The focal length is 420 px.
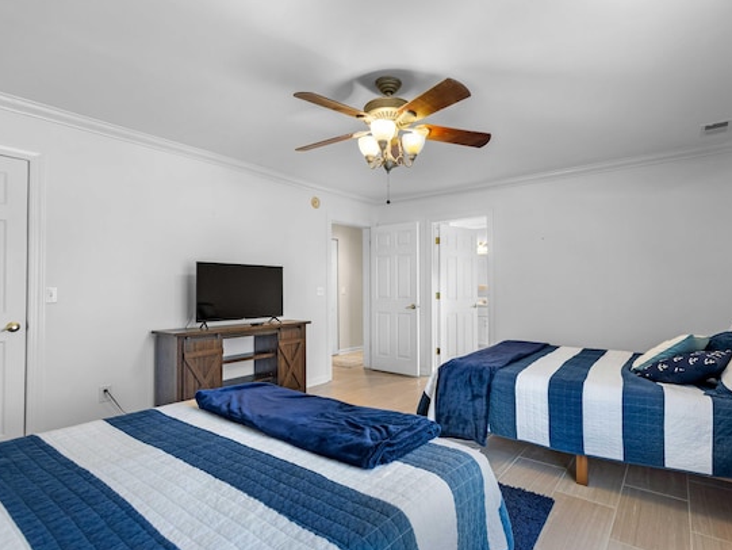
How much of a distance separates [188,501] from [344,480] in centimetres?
42

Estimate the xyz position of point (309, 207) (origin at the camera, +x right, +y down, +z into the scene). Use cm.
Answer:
(-66, -79, 500)

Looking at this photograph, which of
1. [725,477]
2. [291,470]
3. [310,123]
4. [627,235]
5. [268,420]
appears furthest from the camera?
[627,235]

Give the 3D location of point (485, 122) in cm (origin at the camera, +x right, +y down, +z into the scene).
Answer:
(91, -115, 312)

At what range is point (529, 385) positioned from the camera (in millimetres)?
2619

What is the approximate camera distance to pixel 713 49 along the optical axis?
6.91ft

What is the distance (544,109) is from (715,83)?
99 centimetres

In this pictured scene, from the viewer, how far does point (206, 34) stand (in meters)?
2.14

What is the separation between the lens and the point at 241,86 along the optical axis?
2.66 m

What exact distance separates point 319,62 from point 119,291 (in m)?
2.44

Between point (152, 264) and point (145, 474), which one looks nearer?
point (145, 474)

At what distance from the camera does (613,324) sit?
4.02m

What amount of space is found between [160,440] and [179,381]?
194cm

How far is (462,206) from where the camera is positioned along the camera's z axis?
201 inches

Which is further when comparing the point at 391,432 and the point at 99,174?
the point at 99,174

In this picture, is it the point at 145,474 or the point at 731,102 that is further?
the point at 731,102

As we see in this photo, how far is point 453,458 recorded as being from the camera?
4.55 ft

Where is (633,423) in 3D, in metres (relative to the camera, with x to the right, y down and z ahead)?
(1.51, 0.83, 2.24)

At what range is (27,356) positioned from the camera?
304 cm

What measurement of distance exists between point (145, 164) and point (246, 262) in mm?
1247

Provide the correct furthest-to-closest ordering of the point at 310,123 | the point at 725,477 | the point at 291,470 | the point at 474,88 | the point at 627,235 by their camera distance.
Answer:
the point at 627,235
the point at 310,123
the point at 474,88
the point at 725,477
the point at 291,470

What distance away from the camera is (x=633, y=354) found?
3.35m

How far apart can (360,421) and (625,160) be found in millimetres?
3782
